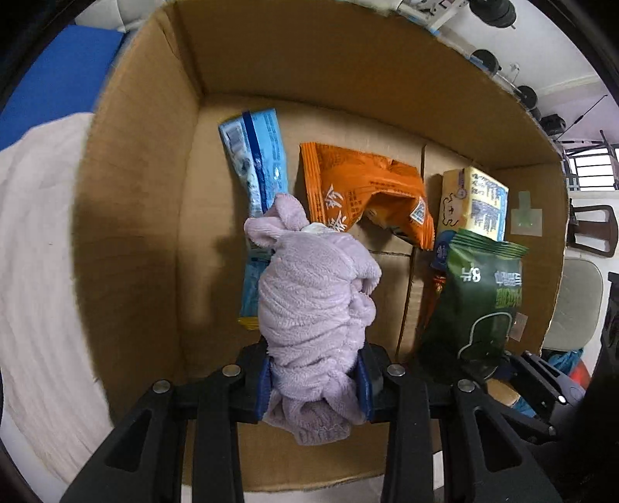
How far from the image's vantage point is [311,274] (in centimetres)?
8.7

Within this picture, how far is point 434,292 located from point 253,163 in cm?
18.9

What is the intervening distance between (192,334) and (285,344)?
0.355 feet

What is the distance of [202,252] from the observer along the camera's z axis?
14.8 cm

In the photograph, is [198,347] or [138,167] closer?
[138,167]

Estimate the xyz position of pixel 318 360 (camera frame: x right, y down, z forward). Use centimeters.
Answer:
(0.2, 3.9, 8.4)

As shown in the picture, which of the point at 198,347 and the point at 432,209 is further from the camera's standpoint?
the point at 432,209

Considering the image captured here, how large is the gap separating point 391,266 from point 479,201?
96 mm

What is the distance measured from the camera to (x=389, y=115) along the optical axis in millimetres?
160

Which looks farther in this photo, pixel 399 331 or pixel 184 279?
pixel 399 331

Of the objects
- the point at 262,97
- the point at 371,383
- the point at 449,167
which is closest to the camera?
the point at 371,383

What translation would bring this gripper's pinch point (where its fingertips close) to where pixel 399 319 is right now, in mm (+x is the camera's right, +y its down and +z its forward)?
(79, 21, 72)

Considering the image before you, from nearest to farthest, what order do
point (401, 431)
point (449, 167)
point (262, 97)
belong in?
1. point (401, 431)
2. point (262, 97)
3. point (449, 167)

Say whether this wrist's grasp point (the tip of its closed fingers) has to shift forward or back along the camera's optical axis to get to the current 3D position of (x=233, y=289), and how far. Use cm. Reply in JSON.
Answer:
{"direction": "forward", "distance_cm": 2.7}

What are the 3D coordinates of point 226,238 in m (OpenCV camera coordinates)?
(-0.059, -0.013, 0.151)

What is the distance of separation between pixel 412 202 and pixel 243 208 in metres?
0.115

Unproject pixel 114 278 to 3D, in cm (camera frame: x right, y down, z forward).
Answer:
(-8.9, 0.9, 7.6)

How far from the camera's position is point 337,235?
100 mm

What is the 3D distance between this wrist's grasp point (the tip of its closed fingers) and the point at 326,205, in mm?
71

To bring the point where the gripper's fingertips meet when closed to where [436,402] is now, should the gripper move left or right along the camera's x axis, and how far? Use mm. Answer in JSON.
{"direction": "right", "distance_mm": 45}

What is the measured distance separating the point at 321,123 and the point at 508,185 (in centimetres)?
21.5

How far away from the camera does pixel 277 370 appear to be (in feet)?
0.282

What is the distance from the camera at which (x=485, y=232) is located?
15.7 cm

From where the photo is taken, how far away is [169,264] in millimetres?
134

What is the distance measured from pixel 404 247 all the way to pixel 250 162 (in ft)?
0.462

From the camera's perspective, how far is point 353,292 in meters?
0.097

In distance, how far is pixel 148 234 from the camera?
10.4cm
